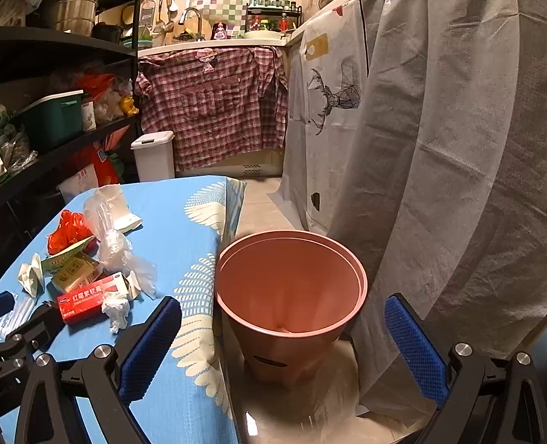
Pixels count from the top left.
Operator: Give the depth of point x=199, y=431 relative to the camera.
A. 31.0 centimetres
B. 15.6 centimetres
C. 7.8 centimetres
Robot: B
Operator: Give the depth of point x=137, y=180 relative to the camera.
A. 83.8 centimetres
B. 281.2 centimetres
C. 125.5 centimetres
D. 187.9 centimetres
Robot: C
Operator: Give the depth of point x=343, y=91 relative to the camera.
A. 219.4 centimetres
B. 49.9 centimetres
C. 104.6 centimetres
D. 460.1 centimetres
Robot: B
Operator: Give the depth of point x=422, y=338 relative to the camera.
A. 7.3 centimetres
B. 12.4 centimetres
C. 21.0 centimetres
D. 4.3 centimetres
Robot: A
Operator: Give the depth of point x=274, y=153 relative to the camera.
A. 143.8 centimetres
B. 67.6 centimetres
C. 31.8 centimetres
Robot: A
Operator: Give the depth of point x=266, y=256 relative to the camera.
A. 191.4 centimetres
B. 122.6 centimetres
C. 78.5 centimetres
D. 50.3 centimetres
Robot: D
